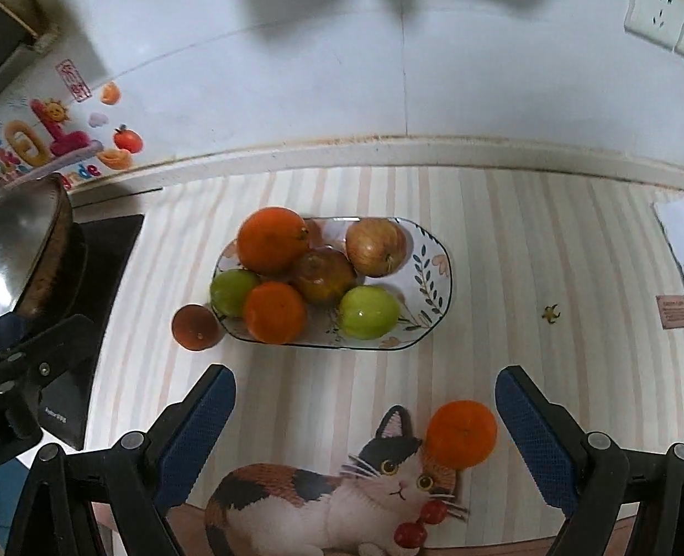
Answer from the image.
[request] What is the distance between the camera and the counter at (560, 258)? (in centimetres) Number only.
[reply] 36.4
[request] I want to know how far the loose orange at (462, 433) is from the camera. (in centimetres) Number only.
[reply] 25.9
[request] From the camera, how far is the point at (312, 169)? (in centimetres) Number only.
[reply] 49.3
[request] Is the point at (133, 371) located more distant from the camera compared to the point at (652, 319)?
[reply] Yep.
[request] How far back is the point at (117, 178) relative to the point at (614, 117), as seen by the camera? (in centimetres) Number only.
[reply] 20.9
